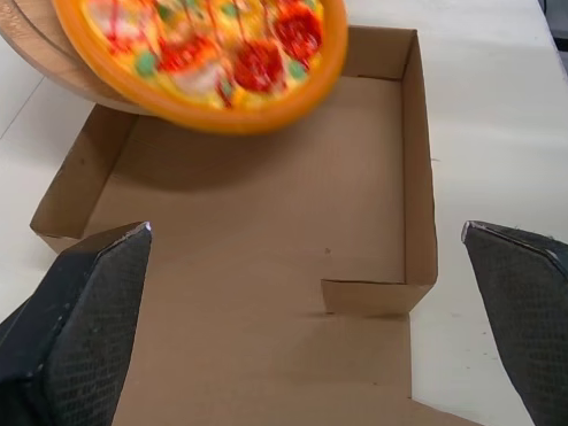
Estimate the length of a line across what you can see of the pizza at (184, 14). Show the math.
Physical size ≈ 13.4 cm
Edge pixels: (83, 14), (323, 14)
Size in pixels = 323 − 83 = 240 px
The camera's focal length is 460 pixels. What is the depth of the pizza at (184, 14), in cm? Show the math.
Depth = focal length × physical size ÷ size in pixels = 460 × 13.4 ÷ 240 = 25.7 cm
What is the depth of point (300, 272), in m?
0.24
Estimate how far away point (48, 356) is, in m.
0.06
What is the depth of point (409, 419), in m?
0.20
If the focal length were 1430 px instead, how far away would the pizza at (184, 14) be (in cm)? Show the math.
Depth = focal length × physical size ÷ size in pixels = 1430 × 13.4 ÷ 240 = 79.8 cm
